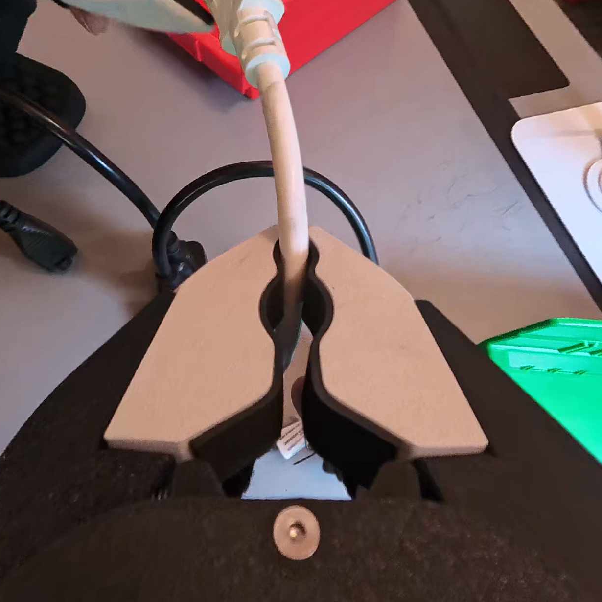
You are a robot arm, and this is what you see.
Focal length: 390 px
Prompt: What's the distance to the spot at x=367, y=117 from the camera position (cm)?
Response: 39.8 cm

Prompt: Checking: how far is the spot at x=172, y=36 from my camera right now (cm)?
Response: 37.4 cm

Prompt: Taking depth into account, what's the distance between the spot at x=416, y=477 and the spot at x=219, y=18 (cm)?
Response: 14.4 cm

Prompt: How far back from the lens is the spot at x=148, y=212 (cm)?
Response: 22.5 cm

Prompt: Is the spot at x=443, y=185 farther from the camera than the spot at x=485, y=522, or is it the other way around?
Response: the spot at x=443, y=185

Prompt: So how far is the spot at x=367, y=117 from the spot at x=485, y=522 (cm)?
Response: 41.4 cm

Prompt: Is it the spot at x=416, y=477 or the spot at x=219, y=18 that's closer to the camera?
Response: the spot at x=416, y=477

Prompt: Roughly how far is the spot at x=443, y=185 from the spot at x=148, y=212 in the actual scene (cm)?
Response: 28.8 cm

